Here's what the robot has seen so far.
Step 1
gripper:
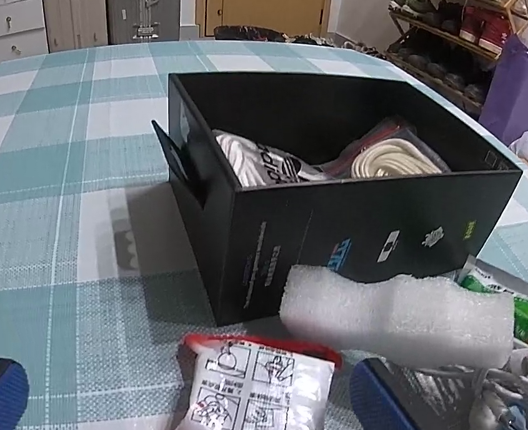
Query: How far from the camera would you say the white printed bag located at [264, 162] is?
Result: around 0.190m
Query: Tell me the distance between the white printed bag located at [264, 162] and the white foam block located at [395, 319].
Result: around 0.100m
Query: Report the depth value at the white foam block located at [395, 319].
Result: around 0.125m
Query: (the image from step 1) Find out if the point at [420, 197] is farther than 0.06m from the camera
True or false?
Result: true
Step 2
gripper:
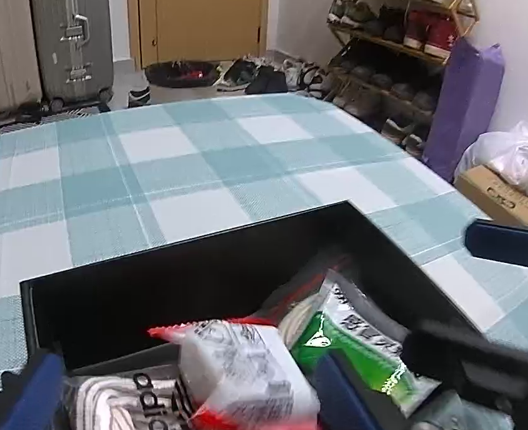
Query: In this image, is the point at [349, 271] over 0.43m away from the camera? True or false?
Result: false
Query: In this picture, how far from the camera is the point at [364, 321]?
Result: around 0.180m
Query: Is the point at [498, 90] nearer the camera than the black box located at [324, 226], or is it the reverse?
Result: the black box located at [324, 226]
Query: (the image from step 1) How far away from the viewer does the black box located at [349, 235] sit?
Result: around 0.156m
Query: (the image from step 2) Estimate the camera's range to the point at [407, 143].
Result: around 1.496m
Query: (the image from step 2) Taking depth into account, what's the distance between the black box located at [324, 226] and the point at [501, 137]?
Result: around 1.344m
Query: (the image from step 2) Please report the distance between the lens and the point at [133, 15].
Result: around 1.949m
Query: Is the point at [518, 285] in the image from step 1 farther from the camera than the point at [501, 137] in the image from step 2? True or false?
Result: false
